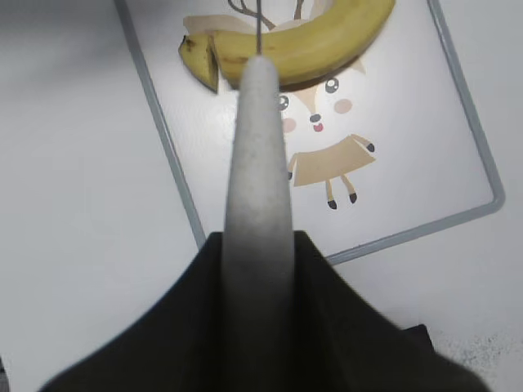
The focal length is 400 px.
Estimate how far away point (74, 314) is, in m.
0.315
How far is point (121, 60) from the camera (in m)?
0.309
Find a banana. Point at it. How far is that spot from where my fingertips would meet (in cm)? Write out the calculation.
Where the fingertips would meet: pixel (258, 265), depth ≈ 12.1 cm
Banana: pixel (194, 51), depth ≈ 28.2 cm
Forward = object depth − fingertip depth = 28.2 − 12.1 = 16.1 cm
Right of the fingertips ≈ -4.6 cm
Down from the fingertips ≈ -11.7 cm
Straight-line distance = √(forward² + right² + down²) = √(16.1² + (-4.6)² + (-11.7)²) = 20.4 cm
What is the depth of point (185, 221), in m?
0.308
